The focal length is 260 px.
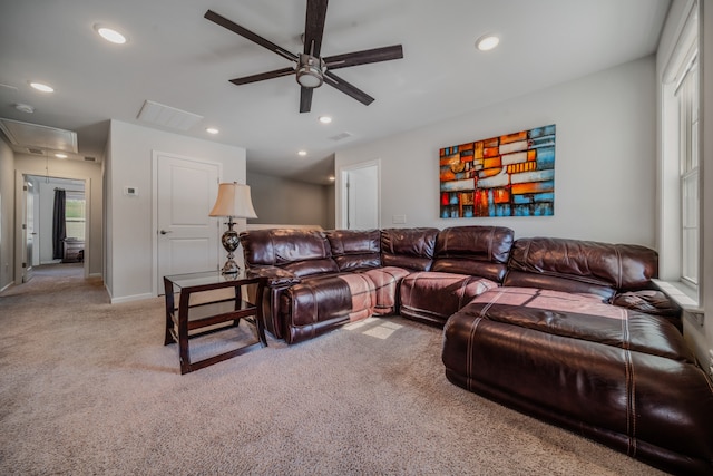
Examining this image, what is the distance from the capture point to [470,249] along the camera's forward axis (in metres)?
2.89

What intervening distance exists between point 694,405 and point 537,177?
2397mm

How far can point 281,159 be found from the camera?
5.61 meters

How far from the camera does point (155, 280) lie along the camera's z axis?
3803 mm

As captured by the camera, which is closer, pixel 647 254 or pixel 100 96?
pixel 647 254

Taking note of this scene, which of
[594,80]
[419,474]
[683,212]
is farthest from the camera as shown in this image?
[594,80]

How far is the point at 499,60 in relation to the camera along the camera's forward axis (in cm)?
233

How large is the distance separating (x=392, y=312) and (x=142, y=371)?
214 cm

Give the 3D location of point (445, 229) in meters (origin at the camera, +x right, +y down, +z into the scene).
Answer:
(1.16, -0.12, 3.46)

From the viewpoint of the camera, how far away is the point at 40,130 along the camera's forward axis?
3.73m

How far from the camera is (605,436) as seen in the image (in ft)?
3.61

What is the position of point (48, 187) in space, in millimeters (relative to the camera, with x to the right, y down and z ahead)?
(-8907, -1450, 7645)

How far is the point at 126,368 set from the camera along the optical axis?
1.80 m

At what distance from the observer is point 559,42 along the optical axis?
2105 millimetres

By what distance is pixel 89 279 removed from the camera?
17.3ft

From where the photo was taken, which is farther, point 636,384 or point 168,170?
point 168,170

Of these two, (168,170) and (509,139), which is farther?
(168,170)

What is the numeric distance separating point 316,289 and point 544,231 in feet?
8.20

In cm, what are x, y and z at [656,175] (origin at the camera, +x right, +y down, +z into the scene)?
(254, -53, 223)

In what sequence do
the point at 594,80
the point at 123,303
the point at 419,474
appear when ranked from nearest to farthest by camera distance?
the point at 419,474
the point at 594,80
the point at 123,303

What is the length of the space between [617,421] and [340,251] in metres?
2.71

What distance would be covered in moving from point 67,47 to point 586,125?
4.58m

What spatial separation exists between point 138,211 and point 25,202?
3162mm
